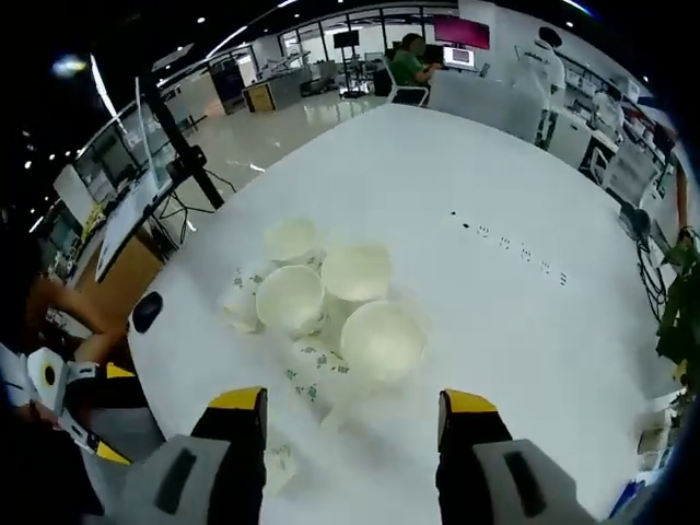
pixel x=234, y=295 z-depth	10.0 inches
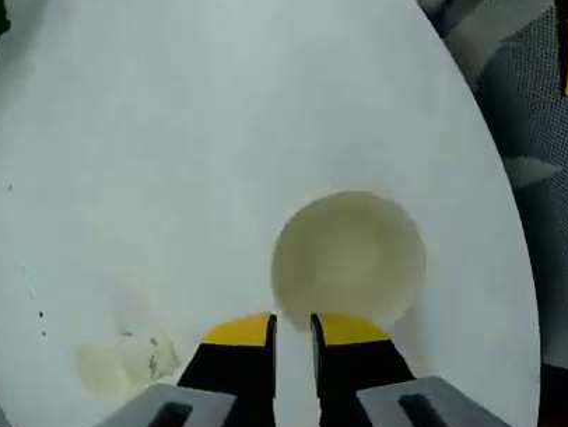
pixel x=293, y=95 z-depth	9.5 inches
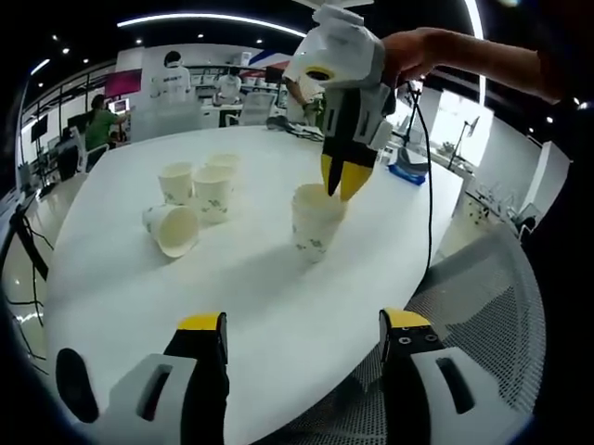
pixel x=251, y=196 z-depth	16.2 inches
